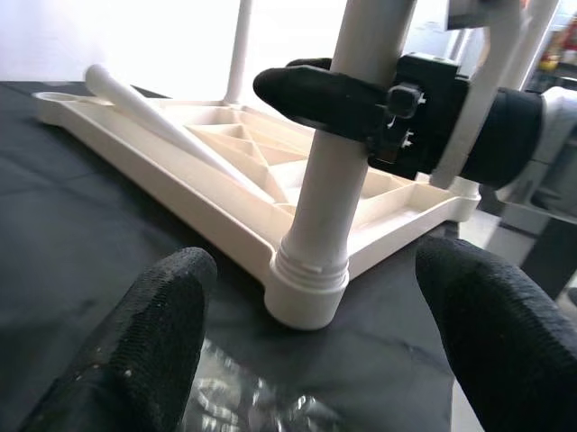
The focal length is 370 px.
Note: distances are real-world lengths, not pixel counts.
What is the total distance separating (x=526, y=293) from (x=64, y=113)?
0.532 m

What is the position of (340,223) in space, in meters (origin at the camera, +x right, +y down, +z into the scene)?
(0.028, 0.004, 0.220)

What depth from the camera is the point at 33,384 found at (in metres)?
0.175

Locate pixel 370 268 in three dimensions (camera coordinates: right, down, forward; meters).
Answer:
(0.072, 0.048, 0.343)

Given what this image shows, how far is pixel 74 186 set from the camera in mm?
360

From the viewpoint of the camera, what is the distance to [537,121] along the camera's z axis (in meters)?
0.168

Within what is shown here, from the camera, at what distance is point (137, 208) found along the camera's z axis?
0.344m

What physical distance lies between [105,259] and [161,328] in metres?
0.233

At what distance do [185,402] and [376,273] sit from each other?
0.279 meters

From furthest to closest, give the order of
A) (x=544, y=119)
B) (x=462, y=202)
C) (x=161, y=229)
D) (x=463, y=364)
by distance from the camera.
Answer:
(x=462, y=202) > (x=161, y=229) > (x=544, y=119) > (x=463, y=364)

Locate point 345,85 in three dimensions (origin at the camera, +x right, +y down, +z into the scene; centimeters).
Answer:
(2.5, -6.1, 17.2)

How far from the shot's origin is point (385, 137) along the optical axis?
0.172 meters

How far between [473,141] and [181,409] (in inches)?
6.32

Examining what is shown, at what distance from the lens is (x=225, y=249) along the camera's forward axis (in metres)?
0.293

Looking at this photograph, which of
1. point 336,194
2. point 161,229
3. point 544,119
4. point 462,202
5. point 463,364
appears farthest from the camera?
point 462,202

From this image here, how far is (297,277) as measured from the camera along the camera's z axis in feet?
0.768

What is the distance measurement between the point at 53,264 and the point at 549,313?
0.283m

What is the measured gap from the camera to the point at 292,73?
0.178m

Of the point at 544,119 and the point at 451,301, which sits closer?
the point at 451,301

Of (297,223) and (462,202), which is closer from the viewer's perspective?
(297,223)

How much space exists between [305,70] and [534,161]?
0.384 ft

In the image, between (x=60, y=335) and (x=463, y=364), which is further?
(x=60, y=335)

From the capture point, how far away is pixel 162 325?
0.220ft
